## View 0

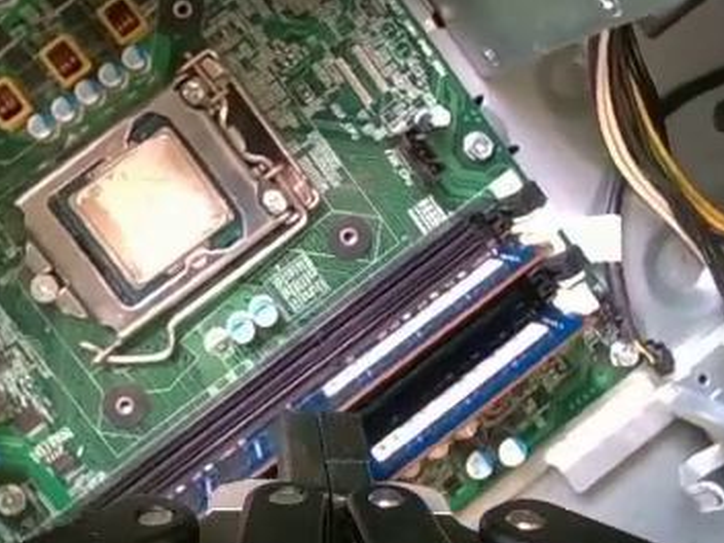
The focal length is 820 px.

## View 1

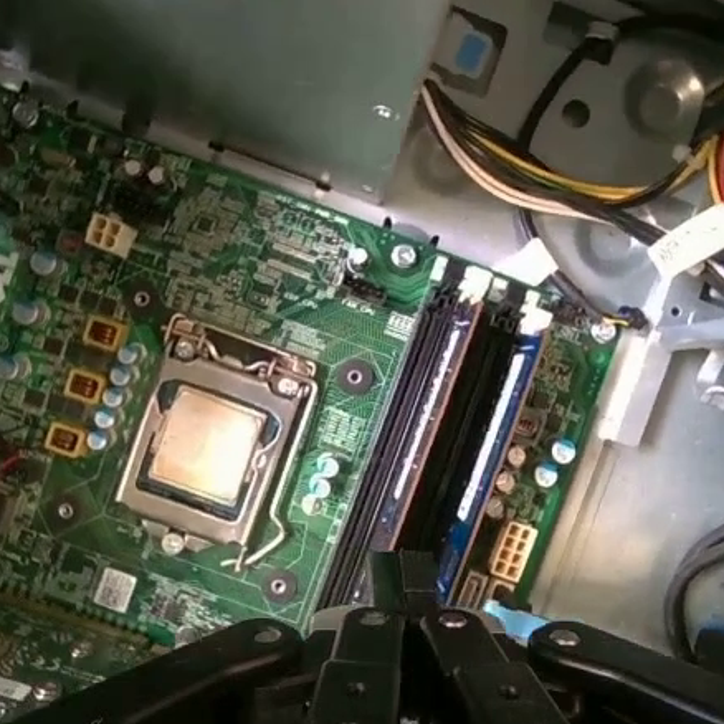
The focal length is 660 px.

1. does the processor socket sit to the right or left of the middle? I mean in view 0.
left
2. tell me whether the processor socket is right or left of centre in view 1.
left
